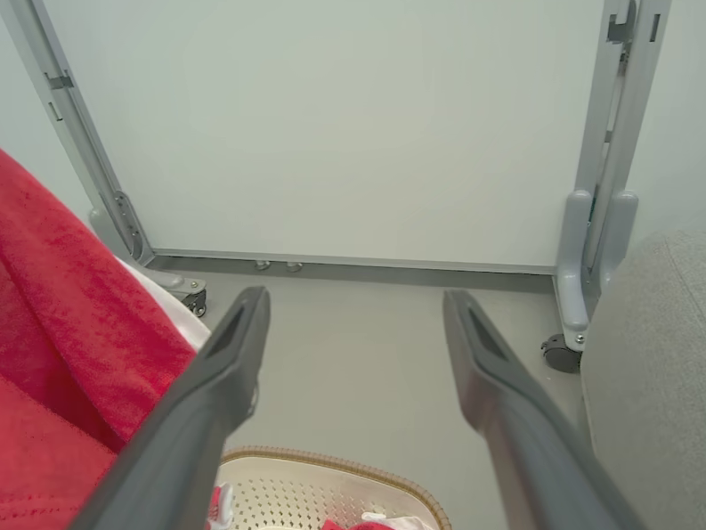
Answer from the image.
(1) Quick sanity check: point (124, 229) more than 2 meters out from the camera? Format: JSON
Solution: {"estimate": false}
(2) Quick sanity check: point (336, 28) more than 0.4 meters out from the camera? Format: JSON
Solution: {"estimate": true}
(3) Quick sanity check: point (399, 112) more than 1.2 meters out from the camera? Format: JSON
Solution: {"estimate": false}
(4) Quick sanity check: point (324, 36) more than 0.96 meters out from the camera? Format: JSON
Solution: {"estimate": false}
(5) Quick sanity check: point (52, 356) more than 0.1 meters out from the camera? Format: JSON
Solution: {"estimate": true}
(6) Quick sanity check: point (670, 280) more than 0.8 meters out from the camera? Format: JSON
Solution: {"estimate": false}
